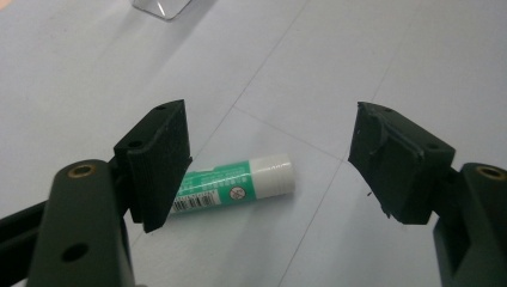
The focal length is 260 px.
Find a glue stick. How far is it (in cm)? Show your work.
Location: (249, 181)
Endpoints: (227, 165), (234, 204)
Size in pixels = sqrt((234 - 227)^2 + (204 - 165)^2) = 40 px
True size ≈ 2.5 cm
Distance = focal length * true size / size in pixels = 260 * 2.5 / 40 = 16.2 cm
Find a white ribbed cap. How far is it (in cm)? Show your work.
Location: (272, 171)
Endpoints: (252, 179), (293, 172)
Size in pixels = sqrt((293 - 252)^2 + (179 - 172)^2) = 42 px
True size ≈ 2.6 cm
Distance = focal length * true size / size in pixels = 260 * 2.6 / 42 = 16.1 cm
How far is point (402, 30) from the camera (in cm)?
22.0
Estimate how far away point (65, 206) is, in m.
0.063
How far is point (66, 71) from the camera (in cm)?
24.1
